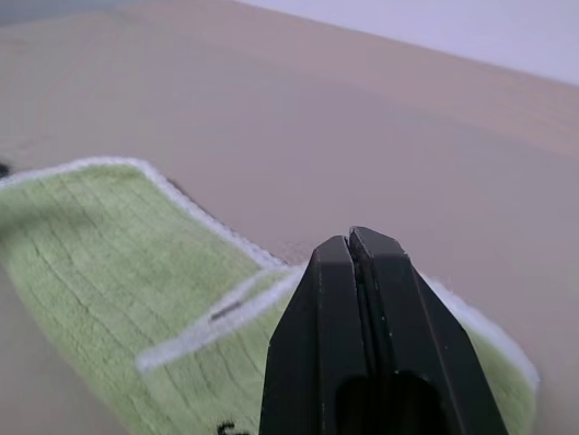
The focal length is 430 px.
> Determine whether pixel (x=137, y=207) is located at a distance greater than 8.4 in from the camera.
yep
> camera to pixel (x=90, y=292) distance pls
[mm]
~225 mm
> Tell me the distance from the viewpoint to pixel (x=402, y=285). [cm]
~6.9 cm
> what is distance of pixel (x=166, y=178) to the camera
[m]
~0.310 m
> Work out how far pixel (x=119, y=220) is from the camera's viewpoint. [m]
~0.266 m
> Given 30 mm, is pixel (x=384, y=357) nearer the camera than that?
nope
